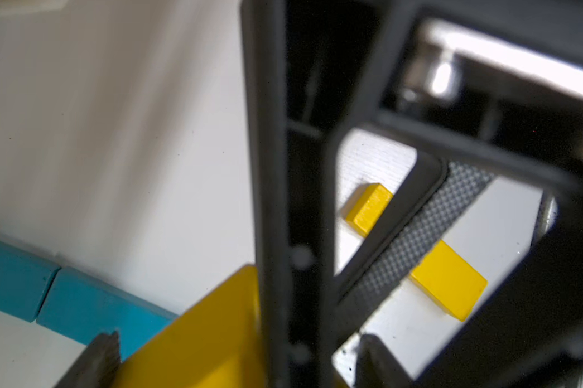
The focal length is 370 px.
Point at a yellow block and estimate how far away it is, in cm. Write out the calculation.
Pixel: (445, 274)
Opposite edges: (434, 300), (467, 263)
Size in pixels = √((467 − 434)² + (300 − 263)²) = 50 px
True size ≈ 3.0 cm
Distance from the camera = focal length × true size / size in pixels = 370 × 3.0 / 50 = 22.2 cm
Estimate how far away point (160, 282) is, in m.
0.231
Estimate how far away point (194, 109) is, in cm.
24.3
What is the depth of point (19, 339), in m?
0.221
